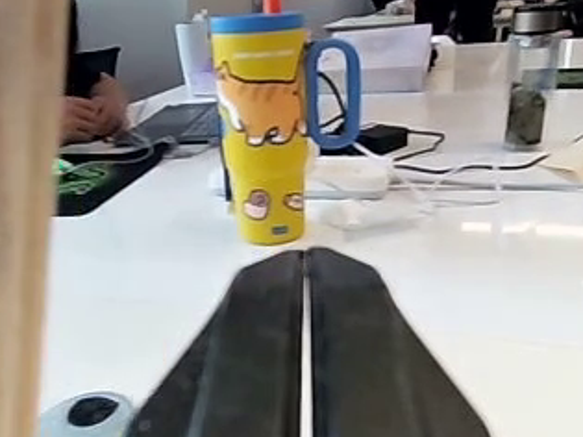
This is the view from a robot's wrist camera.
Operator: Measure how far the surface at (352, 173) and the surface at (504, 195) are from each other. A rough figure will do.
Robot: 6 inches
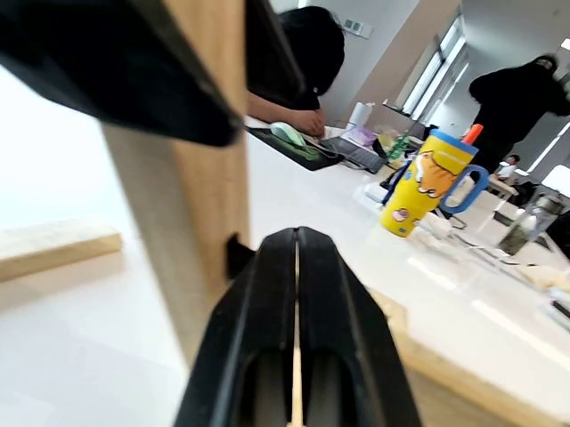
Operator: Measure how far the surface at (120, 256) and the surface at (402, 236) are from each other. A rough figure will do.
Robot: 16 inches
